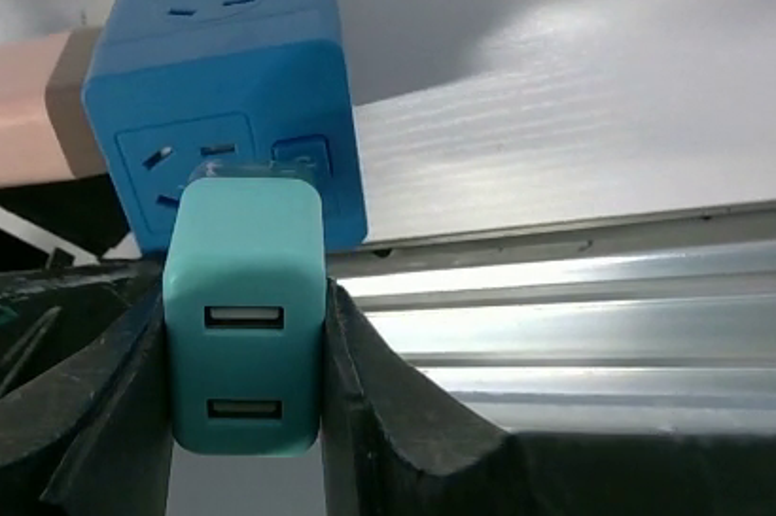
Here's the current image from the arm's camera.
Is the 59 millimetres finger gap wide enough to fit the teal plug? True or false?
True

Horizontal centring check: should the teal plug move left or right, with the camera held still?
Right

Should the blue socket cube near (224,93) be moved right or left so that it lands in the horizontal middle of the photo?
Right

